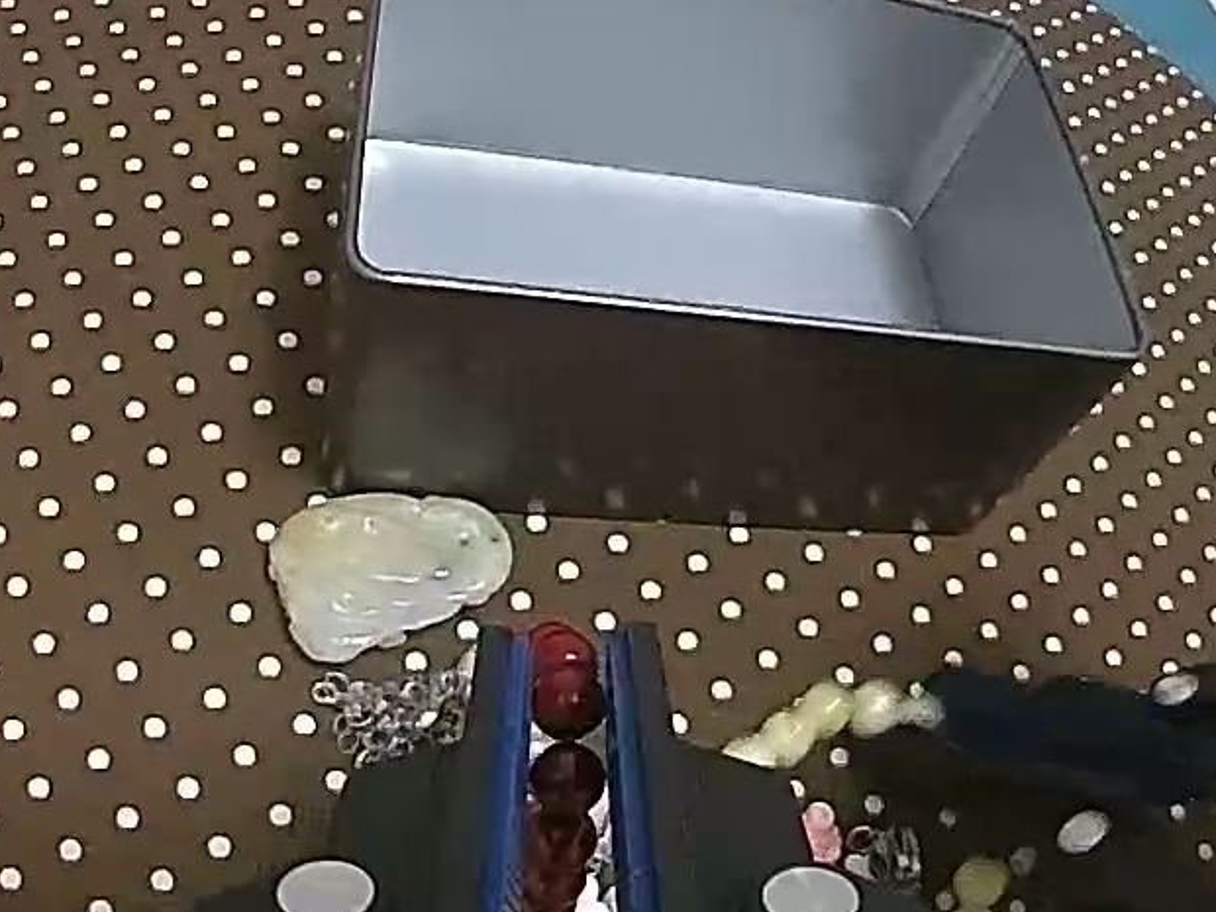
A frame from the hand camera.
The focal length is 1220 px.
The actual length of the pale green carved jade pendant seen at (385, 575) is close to 4.4 centimeters.
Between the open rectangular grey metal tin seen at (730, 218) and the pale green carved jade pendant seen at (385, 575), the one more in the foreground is the pale green carved jade pendant.
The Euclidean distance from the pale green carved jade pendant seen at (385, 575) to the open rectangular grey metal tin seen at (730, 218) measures 12.4 centimeters.
